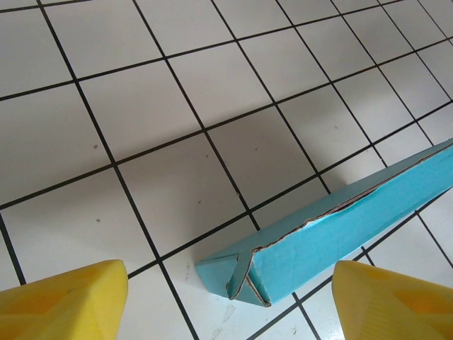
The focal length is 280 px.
Teleop check — nudging the hand 3 in forward, would it still be short of the turquoise paper box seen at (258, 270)? -> no
Is the turquoise paper box sitting left or right of the fingertips? -> right
